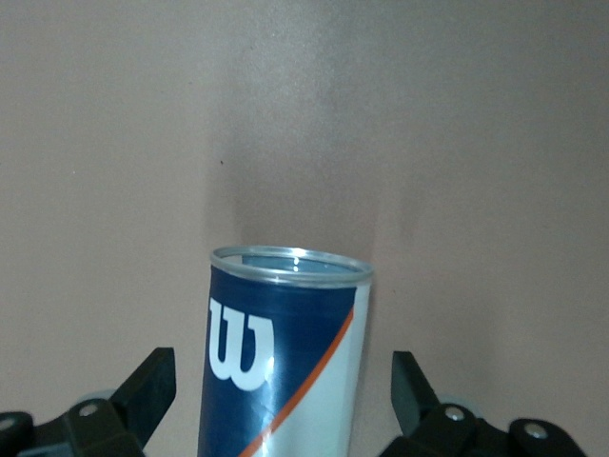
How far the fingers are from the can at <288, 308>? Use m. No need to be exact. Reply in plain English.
The gap from the gripper tips to the can at <288, 308> is around 0.04 m.
